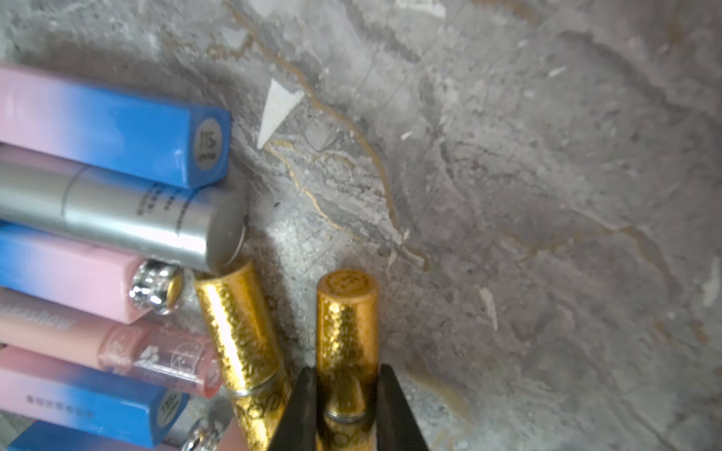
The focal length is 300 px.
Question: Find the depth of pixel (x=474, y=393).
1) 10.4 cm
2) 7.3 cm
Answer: 1) 10.4 cm

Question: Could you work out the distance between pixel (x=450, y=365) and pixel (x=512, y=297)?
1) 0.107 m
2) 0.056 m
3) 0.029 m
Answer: 3) 0.029 m

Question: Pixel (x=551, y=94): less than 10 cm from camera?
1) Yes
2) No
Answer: 1) Yes

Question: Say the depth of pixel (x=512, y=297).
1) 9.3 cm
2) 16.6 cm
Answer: 1) 9.3 cm

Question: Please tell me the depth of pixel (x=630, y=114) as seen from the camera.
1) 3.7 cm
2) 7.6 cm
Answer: 2) 7.6 cm

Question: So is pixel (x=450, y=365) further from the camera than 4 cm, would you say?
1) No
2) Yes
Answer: 2) Yes

